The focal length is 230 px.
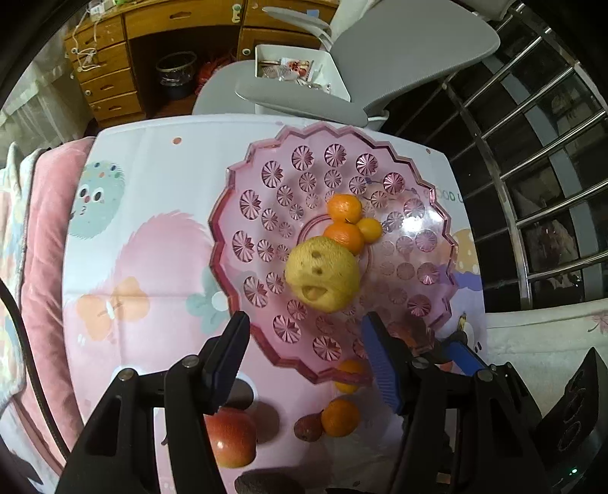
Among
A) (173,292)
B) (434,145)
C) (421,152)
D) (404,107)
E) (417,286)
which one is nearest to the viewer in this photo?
(173,292)

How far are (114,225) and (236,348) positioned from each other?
0.248 m

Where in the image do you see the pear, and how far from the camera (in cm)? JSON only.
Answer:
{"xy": [322, 278], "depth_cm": 19.4}

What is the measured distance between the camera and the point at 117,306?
0.199 metres

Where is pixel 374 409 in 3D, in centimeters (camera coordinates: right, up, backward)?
(9.3, -19.6, -24.7)

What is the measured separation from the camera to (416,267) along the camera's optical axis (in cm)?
27.0

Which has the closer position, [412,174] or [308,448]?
[308,448]

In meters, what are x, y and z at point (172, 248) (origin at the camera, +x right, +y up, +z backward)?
(-0.145, 0.011, -0.232)

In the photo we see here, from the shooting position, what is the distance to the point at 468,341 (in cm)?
31.2

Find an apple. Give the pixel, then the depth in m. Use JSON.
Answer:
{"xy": [230, 441], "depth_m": 0.149}

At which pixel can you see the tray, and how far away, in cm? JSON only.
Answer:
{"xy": [266, 182], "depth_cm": 23.2}

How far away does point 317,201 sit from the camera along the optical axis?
0.282m

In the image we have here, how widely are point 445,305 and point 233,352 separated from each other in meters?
0.237

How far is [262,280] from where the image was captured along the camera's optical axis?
217mm

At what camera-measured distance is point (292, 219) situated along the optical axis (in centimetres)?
26.9

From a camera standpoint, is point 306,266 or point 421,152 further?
point 421,152

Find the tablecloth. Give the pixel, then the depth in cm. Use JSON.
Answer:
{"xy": [152, 190], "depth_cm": 23.8}

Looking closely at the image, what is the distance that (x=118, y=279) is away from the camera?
0.206m

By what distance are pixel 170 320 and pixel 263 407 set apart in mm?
139

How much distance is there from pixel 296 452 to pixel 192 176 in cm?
36.3

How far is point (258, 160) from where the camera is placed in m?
0.216
